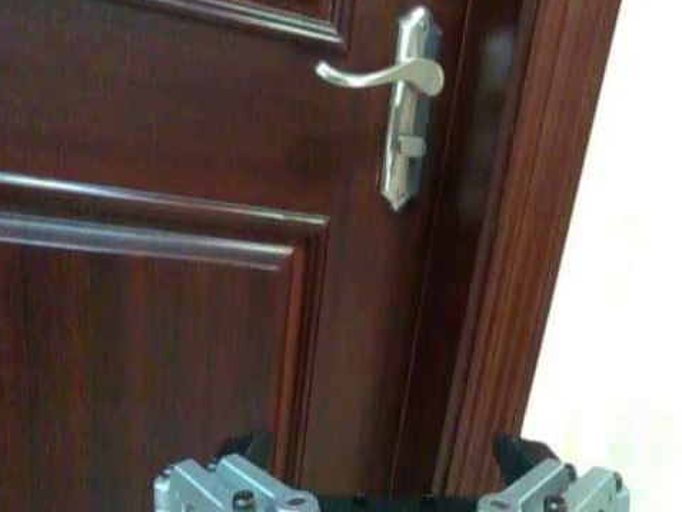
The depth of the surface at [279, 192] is 487 mm.
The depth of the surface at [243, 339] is 516 mm.
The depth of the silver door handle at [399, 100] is 473 mm.
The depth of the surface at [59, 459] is 506 mm.
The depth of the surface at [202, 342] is 507 mm.
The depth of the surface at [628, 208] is 461 mm.
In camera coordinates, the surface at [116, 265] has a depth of 470 mm.
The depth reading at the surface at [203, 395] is 523 mm.
